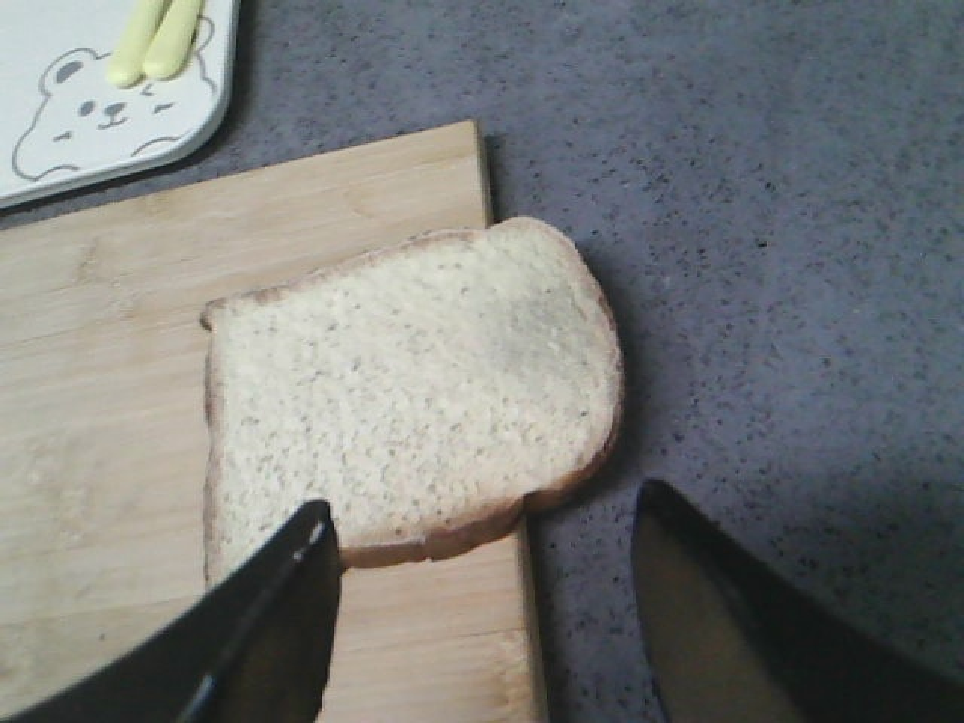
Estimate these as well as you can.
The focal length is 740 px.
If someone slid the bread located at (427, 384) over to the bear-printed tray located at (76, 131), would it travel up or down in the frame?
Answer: up
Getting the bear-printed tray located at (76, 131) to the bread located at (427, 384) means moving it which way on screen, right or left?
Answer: right
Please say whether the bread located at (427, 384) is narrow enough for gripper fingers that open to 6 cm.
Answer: no
